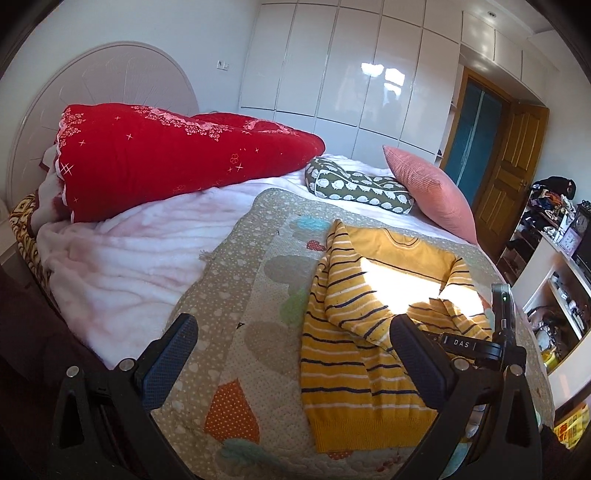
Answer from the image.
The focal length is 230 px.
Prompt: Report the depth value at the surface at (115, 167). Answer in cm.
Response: Roughly 38.8 cm.

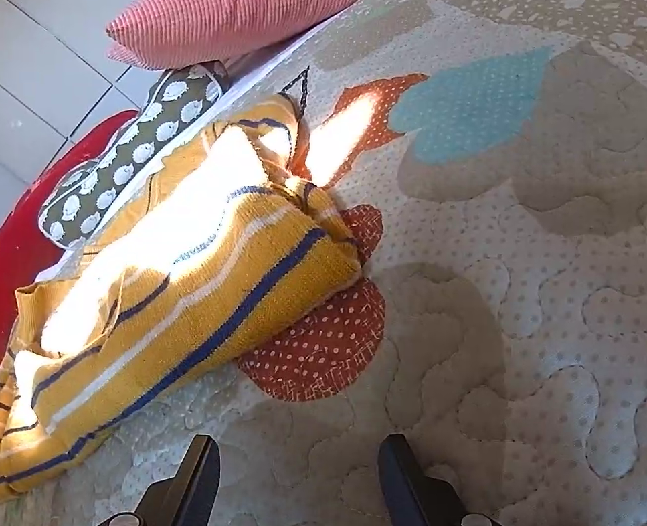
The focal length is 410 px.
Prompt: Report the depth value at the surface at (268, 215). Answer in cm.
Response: Roughly 15.9 cm.

